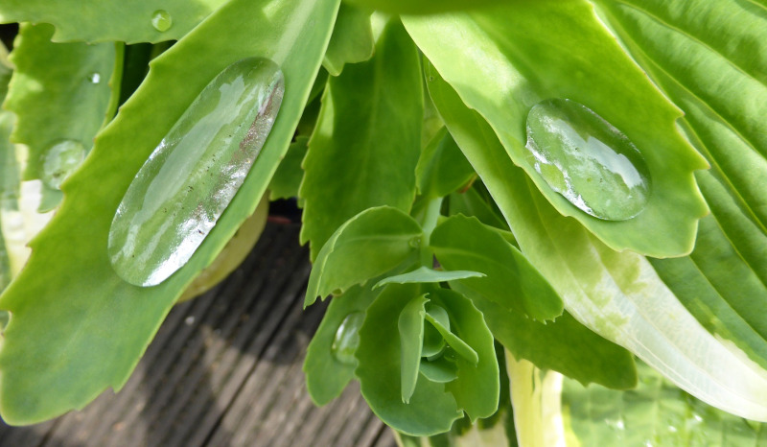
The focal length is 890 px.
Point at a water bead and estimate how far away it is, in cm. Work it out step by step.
Pixel: (194, 173)
Opposite edges: (123, 278), (270, 61)
Apparent span = sqrt((270 - 123)^2 + (278 - 61)^2) = 262 px
True span: about 3.7 cm
Distance = focal length * true span / apparent span = 890 * 3.7 / 262 = 12.6 cm
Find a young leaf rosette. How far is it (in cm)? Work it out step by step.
Pixel: (426, 359)
Opposite edges: (387, 286), (456, 418)
Apparent span = sqrt((456 - 387)^2 + (418 - 286)^2) = 149 px
True span: about 2.4 cm
Distance = focal length * true span / apparent span = 890 * 2.4 / 149 = 14.3 cm
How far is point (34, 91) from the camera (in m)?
0.159
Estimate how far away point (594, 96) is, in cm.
13.2
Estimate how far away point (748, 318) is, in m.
0.155
